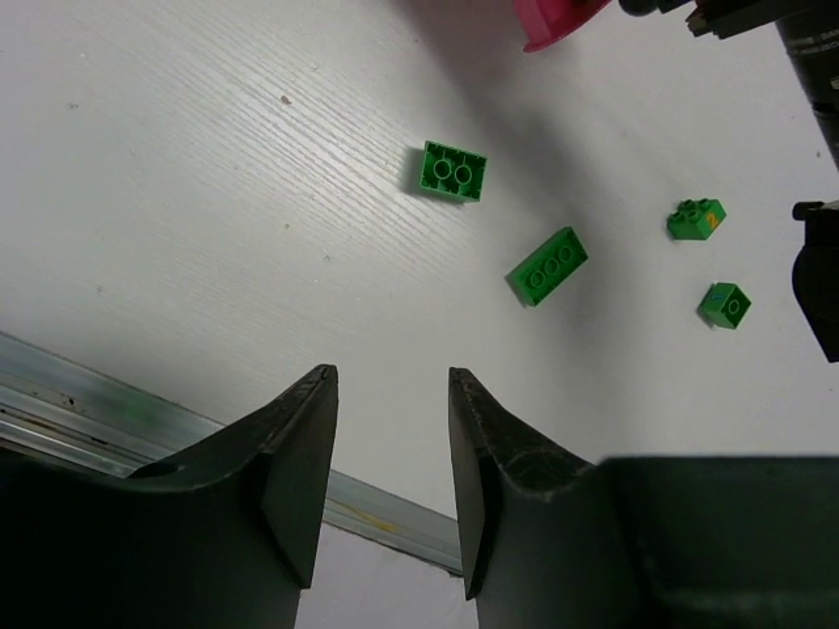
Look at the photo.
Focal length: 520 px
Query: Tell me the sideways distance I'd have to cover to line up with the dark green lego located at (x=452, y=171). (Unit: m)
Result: Probably 0.034 metres to the right.
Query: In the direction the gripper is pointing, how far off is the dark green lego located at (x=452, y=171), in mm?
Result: Estimated 229 millimetres.
